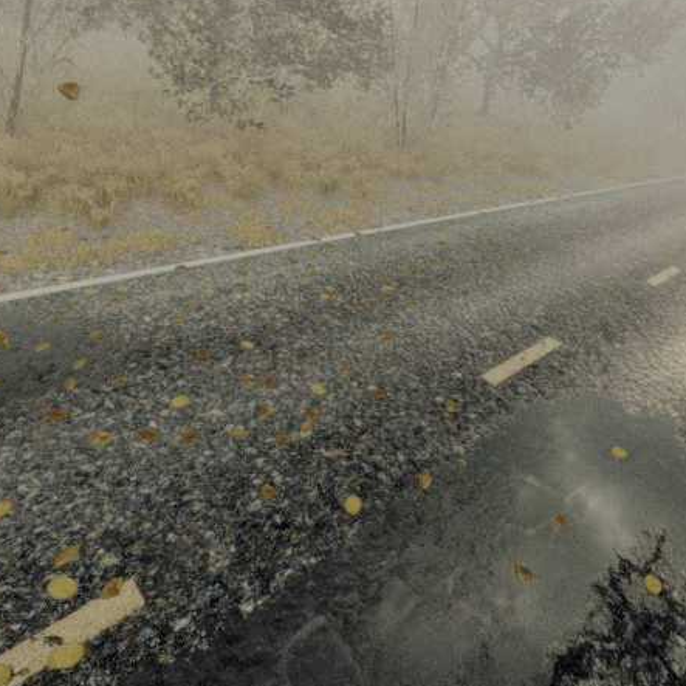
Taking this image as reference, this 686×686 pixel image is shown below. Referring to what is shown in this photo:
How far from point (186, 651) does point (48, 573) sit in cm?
88

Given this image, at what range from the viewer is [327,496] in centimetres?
353

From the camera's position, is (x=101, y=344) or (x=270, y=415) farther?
(x=101, y=344)

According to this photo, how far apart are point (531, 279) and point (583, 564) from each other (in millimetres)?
4825

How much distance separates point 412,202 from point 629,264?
443cm

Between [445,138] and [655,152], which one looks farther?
[655,152]

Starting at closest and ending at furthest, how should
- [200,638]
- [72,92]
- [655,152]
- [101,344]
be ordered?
1. [72,92]
2. [200,638]
3. [101,344]
4. [655,152]

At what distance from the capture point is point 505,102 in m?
32.6

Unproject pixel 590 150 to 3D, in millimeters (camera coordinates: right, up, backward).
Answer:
(10027, 7806, -19262)

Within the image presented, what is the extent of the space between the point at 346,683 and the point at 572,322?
17.0ft

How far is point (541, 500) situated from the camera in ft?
12.6

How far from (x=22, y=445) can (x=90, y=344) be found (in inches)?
49.2

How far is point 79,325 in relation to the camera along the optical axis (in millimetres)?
4732

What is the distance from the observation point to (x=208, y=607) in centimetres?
281

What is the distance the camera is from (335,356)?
16.1ft

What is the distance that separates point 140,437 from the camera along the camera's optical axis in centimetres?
366

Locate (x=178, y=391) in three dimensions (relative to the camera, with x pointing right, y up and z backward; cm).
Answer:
(-135, -38, -415)

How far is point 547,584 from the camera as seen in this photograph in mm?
3281

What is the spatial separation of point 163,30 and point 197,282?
9.24 meters

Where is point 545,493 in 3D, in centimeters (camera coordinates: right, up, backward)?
(156, -114, -391)

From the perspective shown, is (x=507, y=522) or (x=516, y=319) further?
(x=516, y=319)

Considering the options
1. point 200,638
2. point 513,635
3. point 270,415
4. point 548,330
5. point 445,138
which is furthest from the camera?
point 445,138

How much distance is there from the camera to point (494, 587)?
3.20 m
